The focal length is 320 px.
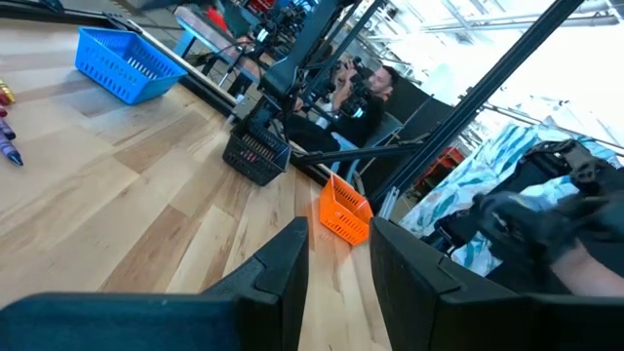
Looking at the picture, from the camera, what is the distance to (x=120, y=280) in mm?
253

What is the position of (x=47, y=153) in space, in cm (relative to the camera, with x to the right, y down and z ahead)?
(-25.8, -2.4, 30.1)

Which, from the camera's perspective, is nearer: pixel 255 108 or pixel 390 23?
pixel 255 108

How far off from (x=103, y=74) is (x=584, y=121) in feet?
11.013

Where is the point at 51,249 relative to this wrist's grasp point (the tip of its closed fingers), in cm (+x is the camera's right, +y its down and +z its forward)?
(-20.9, 3.5, 12.7)

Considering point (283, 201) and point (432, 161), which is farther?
point (432, 161)

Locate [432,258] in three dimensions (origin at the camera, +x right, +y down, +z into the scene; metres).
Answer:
(0.027, 0.019, 0.073)

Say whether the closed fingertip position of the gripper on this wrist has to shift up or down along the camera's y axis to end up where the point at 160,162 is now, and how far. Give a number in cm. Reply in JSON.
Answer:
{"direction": "up", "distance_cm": 4.0}

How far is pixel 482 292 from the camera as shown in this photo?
0.058 metres

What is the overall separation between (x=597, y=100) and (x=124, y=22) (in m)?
3.375

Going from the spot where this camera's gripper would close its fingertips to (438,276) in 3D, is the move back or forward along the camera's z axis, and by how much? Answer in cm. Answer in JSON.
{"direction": "back", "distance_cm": 4.5}

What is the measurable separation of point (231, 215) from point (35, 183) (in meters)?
0.211

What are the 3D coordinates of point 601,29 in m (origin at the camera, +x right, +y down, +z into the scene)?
(2.485, -1.285, 2.713)

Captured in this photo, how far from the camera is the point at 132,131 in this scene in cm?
42.6

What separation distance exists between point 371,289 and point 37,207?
46.1cm

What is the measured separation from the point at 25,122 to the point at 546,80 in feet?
12.147

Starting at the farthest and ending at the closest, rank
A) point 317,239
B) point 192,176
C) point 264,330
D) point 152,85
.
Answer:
point 317,239, point 152,85, point 192,176, point 264,330

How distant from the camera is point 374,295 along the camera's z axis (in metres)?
0.524

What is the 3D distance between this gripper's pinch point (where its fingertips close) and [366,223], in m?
0.510

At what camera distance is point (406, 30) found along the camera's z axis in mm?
4305

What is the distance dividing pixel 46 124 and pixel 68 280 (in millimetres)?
197

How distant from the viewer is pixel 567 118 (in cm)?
267.4

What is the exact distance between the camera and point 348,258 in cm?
56.9

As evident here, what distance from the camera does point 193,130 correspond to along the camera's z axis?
0.555 m

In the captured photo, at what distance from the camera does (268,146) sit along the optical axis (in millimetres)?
665

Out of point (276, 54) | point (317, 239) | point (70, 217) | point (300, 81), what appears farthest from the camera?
point (276, 54)

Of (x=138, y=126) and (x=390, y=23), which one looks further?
(x=390, y=23)
